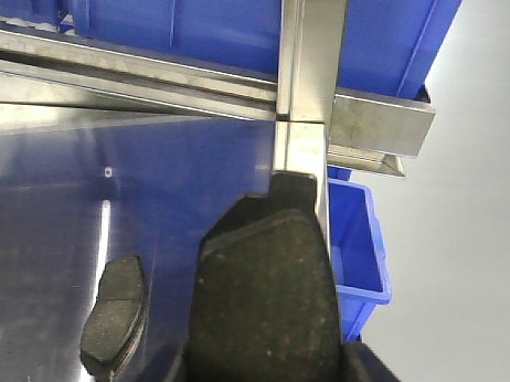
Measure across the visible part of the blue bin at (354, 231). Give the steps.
Physical size ≈ 31.3 cm
Edges: (348, 182), (367, 320)
Size in pixels = √((367 − 348)² + (320 − 182)²) = 139 px
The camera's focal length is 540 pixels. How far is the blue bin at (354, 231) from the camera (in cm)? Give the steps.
Depth = focal length × physical size ÷ size in pixels = 540 × 31.3 ÷ 139 = 121.6 cm
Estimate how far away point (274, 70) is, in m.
0.68
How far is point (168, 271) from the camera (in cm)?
43.3
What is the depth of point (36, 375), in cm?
35.6
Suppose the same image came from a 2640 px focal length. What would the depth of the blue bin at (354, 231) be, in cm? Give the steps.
Depth = focal length × physical size ÷ size in pixels = 2640 × 31.3 ÷ 139 = 594.5 cm
